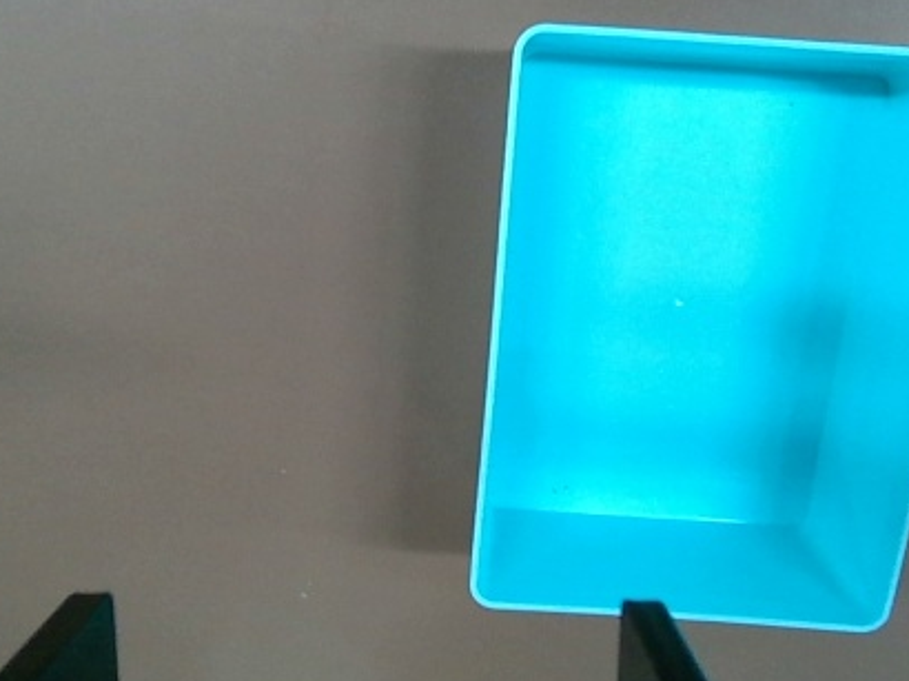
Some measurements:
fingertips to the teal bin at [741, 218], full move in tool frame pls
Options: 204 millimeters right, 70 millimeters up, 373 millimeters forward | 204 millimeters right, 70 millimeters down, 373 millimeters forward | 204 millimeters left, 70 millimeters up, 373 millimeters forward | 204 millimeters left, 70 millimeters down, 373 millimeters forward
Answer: 204 millimeters right, 70 millimeters up, 373 millimeters forward
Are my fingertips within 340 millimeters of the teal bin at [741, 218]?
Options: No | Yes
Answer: No
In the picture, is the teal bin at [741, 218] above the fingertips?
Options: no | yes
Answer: yes
